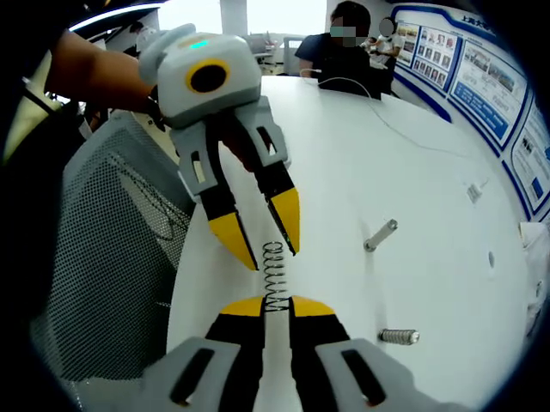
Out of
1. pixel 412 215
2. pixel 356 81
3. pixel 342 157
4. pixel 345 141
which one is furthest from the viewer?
pixel 356 81

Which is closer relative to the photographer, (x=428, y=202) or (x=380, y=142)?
(x=428, y=202)

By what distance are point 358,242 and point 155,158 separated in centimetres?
27.5

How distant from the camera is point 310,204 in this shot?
0.772 ft

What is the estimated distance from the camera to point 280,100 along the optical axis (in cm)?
40.7

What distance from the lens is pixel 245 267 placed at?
0.625 ft

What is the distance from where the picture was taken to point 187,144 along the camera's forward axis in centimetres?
12.1

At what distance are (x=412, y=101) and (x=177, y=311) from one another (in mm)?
3758

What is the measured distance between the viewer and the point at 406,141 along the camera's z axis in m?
0.338

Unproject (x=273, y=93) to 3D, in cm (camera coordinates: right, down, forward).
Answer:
(-1.3, -33.9, 43.9)

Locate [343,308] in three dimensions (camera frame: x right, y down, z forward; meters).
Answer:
(0.070, 0.104, 0.165)

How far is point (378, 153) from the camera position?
301mm

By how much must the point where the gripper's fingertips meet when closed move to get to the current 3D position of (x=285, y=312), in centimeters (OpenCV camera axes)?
(0.4, 4.2, 4.0)

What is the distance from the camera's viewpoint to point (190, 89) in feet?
0.278

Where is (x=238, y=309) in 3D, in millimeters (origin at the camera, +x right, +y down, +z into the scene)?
(-20, 50, 82)

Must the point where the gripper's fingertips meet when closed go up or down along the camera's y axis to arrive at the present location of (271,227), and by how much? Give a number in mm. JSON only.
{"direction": "up", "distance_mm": 43}

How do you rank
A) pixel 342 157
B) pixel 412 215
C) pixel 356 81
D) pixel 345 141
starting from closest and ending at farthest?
1. pixel 412 215
2. pixel 342 157
3. pixel 345 141
4. pixel 356 81

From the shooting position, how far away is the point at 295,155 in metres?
0.286

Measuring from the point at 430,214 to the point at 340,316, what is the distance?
23.3 cm

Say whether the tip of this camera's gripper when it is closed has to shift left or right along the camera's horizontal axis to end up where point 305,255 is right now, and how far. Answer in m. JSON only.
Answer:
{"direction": "right", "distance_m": 0.027}

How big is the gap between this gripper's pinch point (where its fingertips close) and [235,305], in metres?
0.050

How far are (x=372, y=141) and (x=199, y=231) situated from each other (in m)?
0.359

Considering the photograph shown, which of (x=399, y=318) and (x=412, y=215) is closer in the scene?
(x=399, y=318)

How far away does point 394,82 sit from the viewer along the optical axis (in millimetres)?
2415

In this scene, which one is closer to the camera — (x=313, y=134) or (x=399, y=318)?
(x=399, y=318)

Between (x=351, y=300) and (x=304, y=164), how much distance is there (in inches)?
8.09

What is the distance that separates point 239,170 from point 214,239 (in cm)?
11.6
